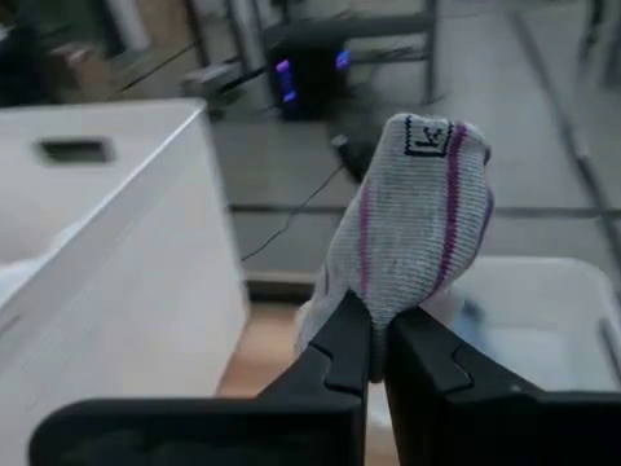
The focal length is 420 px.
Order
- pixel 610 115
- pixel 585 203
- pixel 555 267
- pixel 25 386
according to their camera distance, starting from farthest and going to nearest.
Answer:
pixel 610 115 > pixel 585 203 > pixel 555 267 > pixel 25 386

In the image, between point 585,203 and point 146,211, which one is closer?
point 146,211

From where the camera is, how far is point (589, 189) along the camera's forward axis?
5.973ft

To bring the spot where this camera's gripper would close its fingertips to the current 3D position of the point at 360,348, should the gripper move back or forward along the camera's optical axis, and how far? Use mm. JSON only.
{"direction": "back", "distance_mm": 37}

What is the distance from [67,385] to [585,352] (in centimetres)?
33.3

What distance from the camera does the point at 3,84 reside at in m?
2.835

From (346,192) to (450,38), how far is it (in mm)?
2565

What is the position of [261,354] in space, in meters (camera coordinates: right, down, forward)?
(-0.045, 0.115, 0.400)

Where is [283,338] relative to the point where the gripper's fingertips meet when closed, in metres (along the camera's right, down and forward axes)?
(-0.043, 0.084, 0.302)

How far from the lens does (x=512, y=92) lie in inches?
109.39

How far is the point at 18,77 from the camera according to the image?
111.75 inches

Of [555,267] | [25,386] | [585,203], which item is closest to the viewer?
[25,386]

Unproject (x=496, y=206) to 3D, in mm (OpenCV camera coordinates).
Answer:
(837, -119, 1829)

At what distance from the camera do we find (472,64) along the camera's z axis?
10.771ft

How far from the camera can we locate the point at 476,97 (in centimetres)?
279.7

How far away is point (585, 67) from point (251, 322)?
3.466 m

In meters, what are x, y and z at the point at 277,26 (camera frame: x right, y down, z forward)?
(-0.218, -1.387, 2.818)

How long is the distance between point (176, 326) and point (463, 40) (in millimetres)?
4126

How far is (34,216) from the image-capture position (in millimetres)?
444

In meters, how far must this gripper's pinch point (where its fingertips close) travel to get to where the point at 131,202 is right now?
0.184

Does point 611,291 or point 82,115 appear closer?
point 611,291

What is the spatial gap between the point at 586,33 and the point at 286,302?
12.089 ft

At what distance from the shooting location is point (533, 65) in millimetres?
3089

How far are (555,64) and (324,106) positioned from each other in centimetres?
185.0

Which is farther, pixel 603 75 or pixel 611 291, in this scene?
pixel 603 75

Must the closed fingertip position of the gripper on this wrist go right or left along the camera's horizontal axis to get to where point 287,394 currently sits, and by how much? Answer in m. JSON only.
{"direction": "left", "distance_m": 0.021}

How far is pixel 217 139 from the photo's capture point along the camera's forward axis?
113.82 inches
